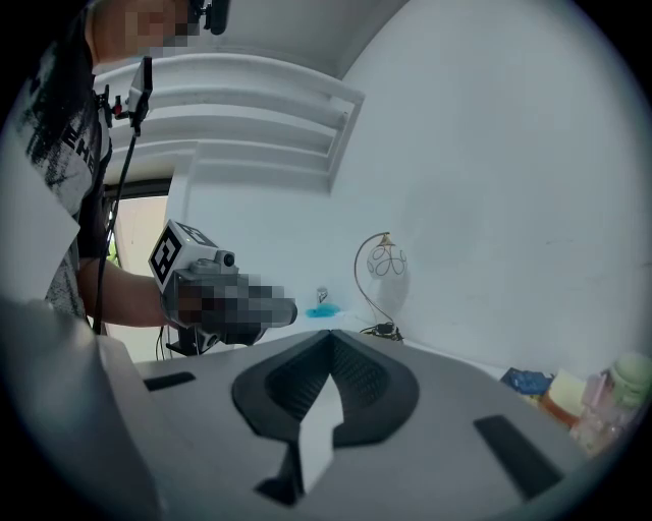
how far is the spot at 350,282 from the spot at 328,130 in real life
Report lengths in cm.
Just about 105.8 centimetres.
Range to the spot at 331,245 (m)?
About 1.041 metres from the camera.
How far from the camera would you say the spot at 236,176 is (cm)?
That's 79.4 centimetres.
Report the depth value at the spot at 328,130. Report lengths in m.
That's 0.915 metres.
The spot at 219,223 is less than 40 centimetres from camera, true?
No.
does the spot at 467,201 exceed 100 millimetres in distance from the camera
Yes.
